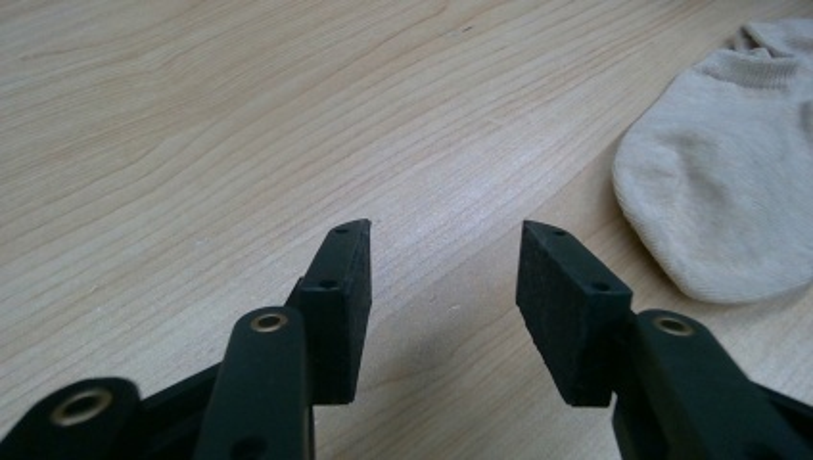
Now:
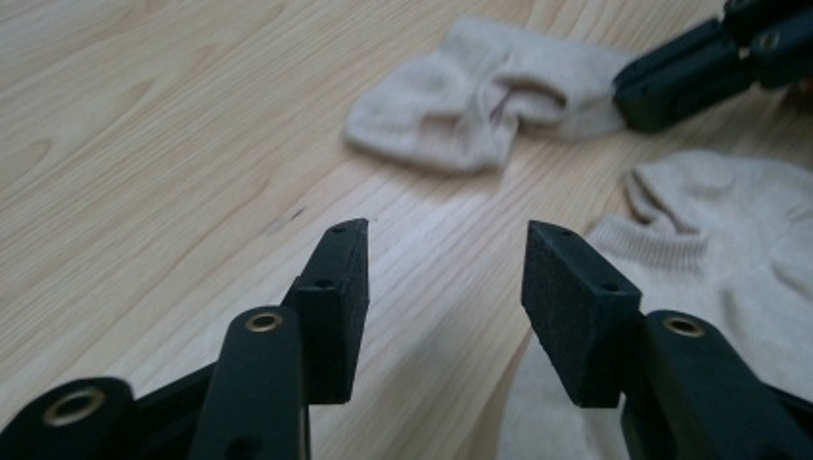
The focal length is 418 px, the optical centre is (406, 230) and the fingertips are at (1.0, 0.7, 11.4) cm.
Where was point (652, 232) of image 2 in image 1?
[753, 57]
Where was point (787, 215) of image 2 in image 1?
out of view
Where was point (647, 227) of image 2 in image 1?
[749, 53]
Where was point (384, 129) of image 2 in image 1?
out of view
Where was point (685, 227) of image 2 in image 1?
[781, 54]
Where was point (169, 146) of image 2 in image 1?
out of view
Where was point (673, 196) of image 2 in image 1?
[775, 41]
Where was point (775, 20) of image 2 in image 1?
out of view
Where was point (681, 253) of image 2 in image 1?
[774, 73]
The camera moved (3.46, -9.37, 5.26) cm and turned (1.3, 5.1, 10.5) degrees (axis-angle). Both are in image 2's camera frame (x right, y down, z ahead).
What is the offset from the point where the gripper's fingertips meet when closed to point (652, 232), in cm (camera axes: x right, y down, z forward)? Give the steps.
In image 1: (753, 57)
Lens distortion: small
Without the rotation = (753, 57) rotated by (-1.3, -5.1, -10.5) degrees = (659, 26)
Shift in y = 26 - 232 = -206 px
Pixels from centre = 26 - 230 = -204 px
Depth = (focal length * move down - pixels from centre * move ahead) / shift = (418 * (-9.37) - (-204) * 5.26) / (-206) = (-3916.66 - (-1073.04)) / (-206) = -2843.62 / (-206) = 13.8 cm
Right of the camera = (x - centre x) * depth / focal length = (652 - 406) * 13.8 / 418 = 8.1 cm
Down from the camera = (y - centre y) * depth / focal length = (232 - 230) * 13.8 / 418 = 0.1 cm
Offset = (right, down, depth) - fingertips = (8.1, 0.1, 13.8) - (1.0, 0.7, 11.4) = (7.1, -0.6, 2.4) cm
If I closed now, would that point be between the fingertips? no
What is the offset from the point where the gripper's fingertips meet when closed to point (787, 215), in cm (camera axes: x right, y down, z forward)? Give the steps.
In image 1: out of view, so can't triangulate
Depth ≈ 14.6 cm
Right of the camera = (x - centre x) * depth / focal length = (787 - 406) * 14.6 / 418 = 13.3 cm
Down from the camera = (y - centre y) * depth / focal length = (215 - 230) * 14.6 / 418 = -0.5 cm
Offset = (right, down, depth) - fingertips = (13.3, -0.5, 14.6) - (1.0, 0.7, 11.4) = (12.3, -1.2, 3.2) cm
If I closed now, would that point be between the fingertips? no
